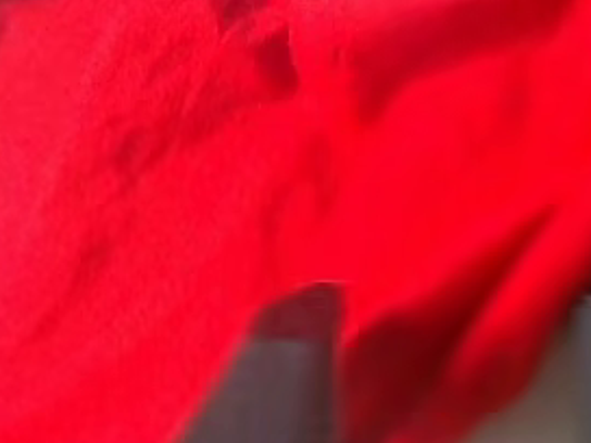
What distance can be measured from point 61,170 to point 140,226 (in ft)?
0.083

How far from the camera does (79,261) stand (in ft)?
0.525

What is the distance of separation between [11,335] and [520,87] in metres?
0.104

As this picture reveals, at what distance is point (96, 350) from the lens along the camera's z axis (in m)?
0.149

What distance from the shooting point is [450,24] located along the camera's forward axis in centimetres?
11.3

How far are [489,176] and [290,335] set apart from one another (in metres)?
0.037

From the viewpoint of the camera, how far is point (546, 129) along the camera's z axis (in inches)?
3.94

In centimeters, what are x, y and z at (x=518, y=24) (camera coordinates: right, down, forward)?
(2.8, -2.5, 10.7)

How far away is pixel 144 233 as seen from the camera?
154mm

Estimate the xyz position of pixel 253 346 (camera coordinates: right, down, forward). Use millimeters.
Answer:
(-4, 12, 80)

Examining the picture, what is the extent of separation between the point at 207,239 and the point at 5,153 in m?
0.067

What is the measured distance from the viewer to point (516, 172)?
100mm

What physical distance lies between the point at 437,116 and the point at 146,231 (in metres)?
0.062

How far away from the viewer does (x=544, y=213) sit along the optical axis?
3.63 inches

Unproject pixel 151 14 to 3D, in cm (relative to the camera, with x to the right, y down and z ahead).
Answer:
(-2.8, -4.0, 16.9)

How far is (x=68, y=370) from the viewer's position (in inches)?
5.92

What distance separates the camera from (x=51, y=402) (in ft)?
0.492

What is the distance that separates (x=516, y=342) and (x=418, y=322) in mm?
12
